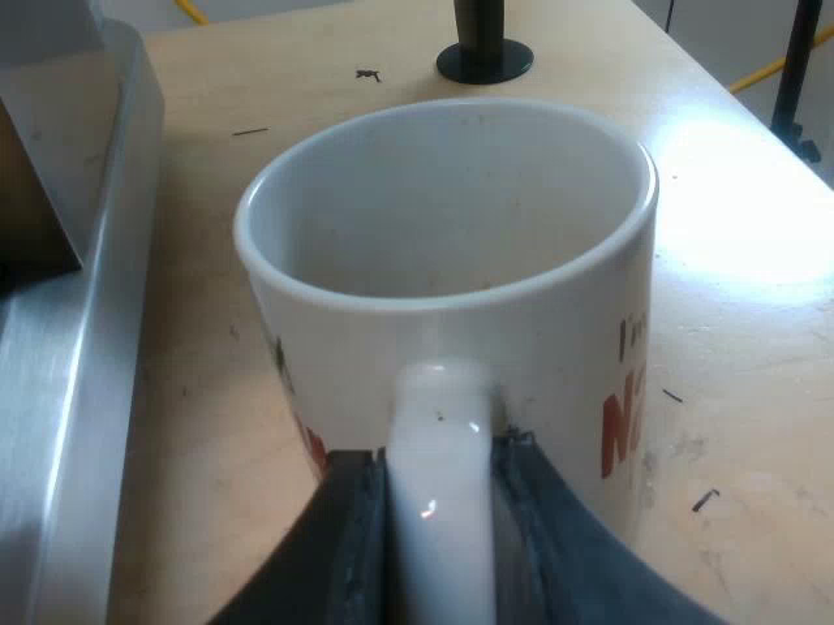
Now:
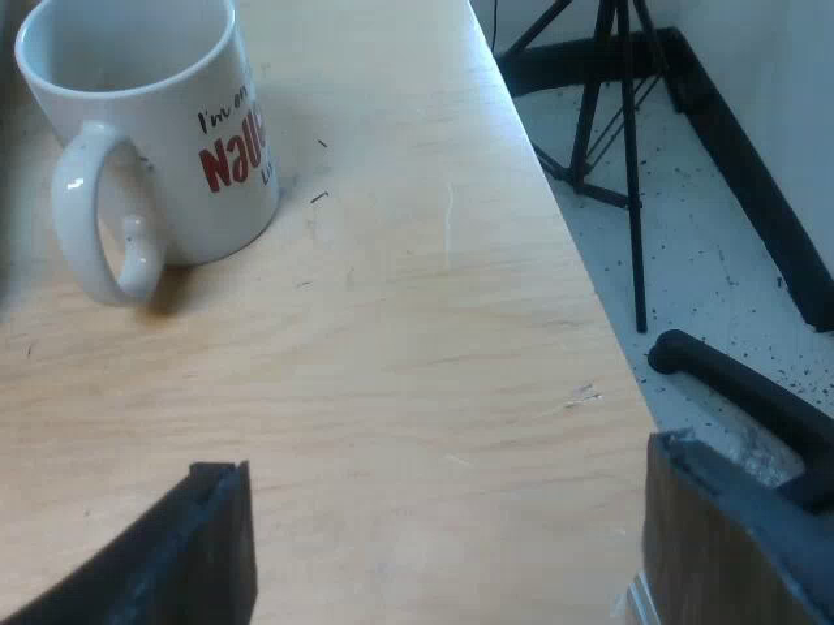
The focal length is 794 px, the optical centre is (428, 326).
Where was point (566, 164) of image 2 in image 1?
hidden
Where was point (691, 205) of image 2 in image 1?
out of view
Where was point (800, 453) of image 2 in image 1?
out of view
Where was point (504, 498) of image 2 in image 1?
out of view
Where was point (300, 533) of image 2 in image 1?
out of view
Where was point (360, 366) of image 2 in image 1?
out of view
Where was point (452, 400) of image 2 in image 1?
out of view
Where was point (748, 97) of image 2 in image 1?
out of view
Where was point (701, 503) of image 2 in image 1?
on the gripper
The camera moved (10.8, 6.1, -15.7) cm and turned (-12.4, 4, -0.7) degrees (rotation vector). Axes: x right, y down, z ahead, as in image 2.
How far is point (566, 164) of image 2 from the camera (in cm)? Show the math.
In image 1: hidden, so can't triangulate
Depth: about 139.1 cm
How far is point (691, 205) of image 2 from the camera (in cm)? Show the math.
In image 1: out of view, so can't triangulate
Depth: about 136.4 cm
